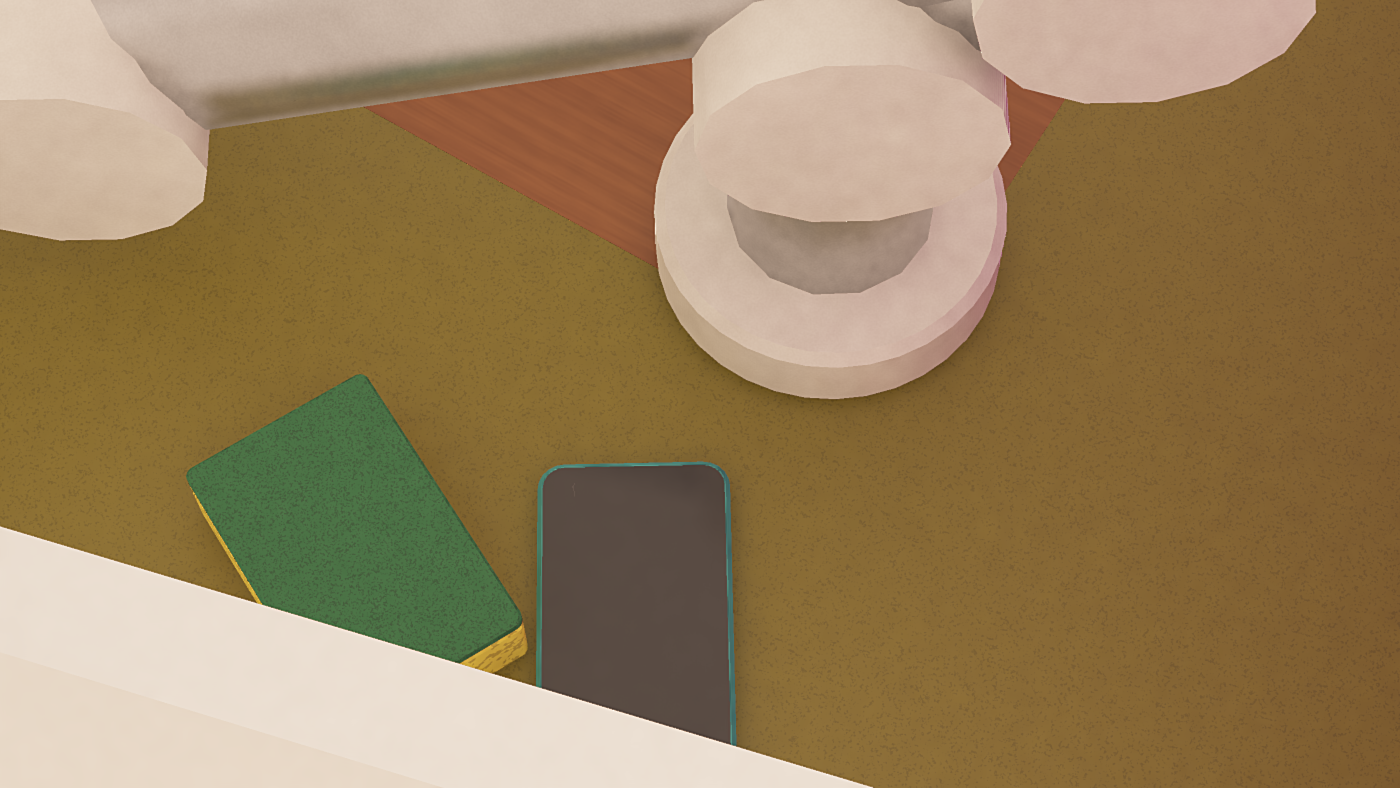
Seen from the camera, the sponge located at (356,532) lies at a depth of 93.8 cm.
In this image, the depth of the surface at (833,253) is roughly 94.6 cm.
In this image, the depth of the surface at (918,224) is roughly 95.8 cm.
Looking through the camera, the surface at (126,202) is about 94.3 cm away.
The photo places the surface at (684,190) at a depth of 99.3 cm.
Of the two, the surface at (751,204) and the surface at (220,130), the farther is the surface at (220,130).
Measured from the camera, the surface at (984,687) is 94.8 cm away.
